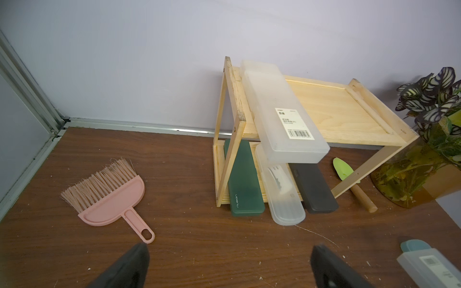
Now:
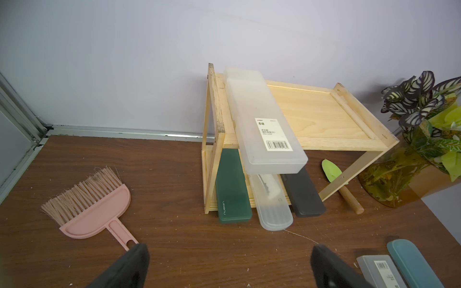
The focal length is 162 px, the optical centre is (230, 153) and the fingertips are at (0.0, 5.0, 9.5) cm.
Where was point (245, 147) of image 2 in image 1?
[267, 134]
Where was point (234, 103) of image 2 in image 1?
[253, 93]
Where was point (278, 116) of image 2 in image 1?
[297, 107]
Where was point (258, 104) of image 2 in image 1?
[278, 95]
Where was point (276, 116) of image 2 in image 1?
[296, 107]
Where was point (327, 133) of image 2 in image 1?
[345, 127]
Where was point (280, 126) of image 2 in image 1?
[300, 116]
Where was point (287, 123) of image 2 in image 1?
[306, 114]
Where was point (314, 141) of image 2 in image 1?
[332, 133]
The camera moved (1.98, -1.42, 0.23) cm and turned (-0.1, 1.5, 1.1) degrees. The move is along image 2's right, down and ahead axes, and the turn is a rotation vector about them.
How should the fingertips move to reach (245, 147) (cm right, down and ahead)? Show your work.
In image 1: (267, 134)
Lens distortion: small
Without the rotation = (267, 134) rotated by (0.1, -1.5, -1.1) degrees = (262, 133)
Disparity in x = 262 − 245 = 17 px
Pixels from centre = 262 − 230 = 32 px
Depth = (focal length × move right − pixels from centre × move ahead) ÷ disparity = (162 × 1.98 − 32 × 0.23) ÷ 17 = (320.76 − 7.36) ÷ 17 = 313.4 ÷ 17 = 18.4 cm
Right of the camera = (x − centre x) × depth ÷ focal length = (245 − 230) × 18.4 ÷ 162 = 1.7 cm
Down from the camera = (y − centre y) × depth ÷ focal length = (147 − 153) × 18.4 ÷ 162 = -0.7 cm
Offset = (right, down, depth) − fingertips = (1.7, -0.7, 18.4) − (0.0, 5.0, 9.5) = (1.7, -5.7, 8.9) cm
Would the fingertips close on that exact spot? no
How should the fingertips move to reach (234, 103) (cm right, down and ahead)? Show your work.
In image 1: (253, 93)
Lens distortion: small
Without the rotation = (253, 93) rotated by (0.1, -1.5, -1.1) degrees = (248, 92)
Disparity in x = 248 − 234 = 14 px
Pixels from centre = 248 − 230 = 18 px
Depth = (focal length × move right − pixels from centre × move ahead) ÷ disparity = (162 × 1.98 − 18 × 0.23) ÷ 14 = (320.76 − 4.14) ÷ 14 = 316.62 ÷ 14 = 22.6 cm
Right of the camera ≈ 0.6 cm
Down from the camera ≈ -6.6 cm
Offset = (right, down, depth) − fingertips = (0.6, -6.6, 22.6) − (0.0, 5.0, 9.5) = (0.6, -11.6, 13.1) cm
Would the fingertips close on that exact spot? no
